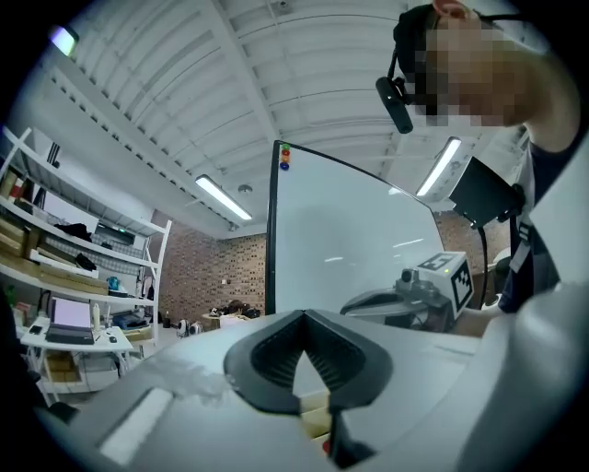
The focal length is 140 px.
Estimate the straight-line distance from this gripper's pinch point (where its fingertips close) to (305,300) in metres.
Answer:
0.195

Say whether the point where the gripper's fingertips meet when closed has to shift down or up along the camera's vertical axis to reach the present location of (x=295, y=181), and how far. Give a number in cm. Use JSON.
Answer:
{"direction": "up", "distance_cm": 22.7}

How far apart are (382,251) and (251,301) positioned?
2.730 meters

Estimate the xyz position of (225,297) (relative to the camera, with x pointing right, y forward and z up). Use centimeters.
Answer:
(-157.5, 269.6, -125.1)

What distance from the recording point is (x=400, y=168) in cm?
176.0

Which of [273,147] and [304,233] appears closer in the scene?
[304,233]

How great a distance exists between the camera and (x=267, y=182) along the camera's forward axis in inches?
82.51

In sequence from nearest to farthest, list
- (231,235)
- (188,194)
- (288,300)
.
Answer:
(288,300)
(188,194)
(231,235)

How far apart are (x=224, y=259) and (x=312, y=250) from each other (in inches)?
125.93

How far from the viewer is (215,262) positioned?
3.006m

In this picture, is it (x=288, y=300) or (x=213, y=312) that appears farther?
(x=213, y=312)

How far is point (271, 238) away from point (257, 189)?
7.195 ft

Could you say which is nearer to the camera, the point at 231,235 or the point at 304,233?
the point at 304,233

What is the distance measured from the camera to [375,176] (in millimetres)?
592

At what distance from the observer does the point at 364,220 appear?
0.442 meters

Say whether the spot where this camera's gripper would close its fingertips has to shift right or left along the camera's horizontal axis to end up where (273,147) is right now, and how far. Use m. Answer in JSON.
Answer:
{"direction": "left", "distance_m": 0.088}

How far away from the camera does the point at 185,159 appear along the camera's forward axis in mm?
1462

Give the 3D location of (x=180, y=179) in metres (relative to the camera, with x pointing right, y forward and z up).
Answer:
(-1.717, 1.593, 0.894)

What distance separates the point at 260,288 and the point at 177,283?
2684 millimetres

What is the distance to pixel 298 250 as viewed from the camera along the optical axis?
322 mm

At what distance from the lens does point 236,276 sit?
2.805 m

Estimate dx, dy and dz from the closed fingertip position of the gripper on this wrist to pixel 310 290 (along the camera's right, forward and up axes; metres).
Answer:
(0.022, 0.190, -0.061)

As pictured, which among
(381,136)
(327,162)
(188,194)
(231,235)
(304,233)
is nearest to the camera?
(304,233)

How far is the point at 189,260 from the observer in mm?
3187

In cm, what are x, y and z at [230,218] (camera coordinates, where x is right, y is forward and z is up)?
(-153.2, 297.9, 48.0)

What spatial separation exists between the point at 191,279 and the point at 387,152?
4770 millimetres

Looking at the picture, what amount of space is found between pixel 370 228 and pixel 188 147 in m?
2.181
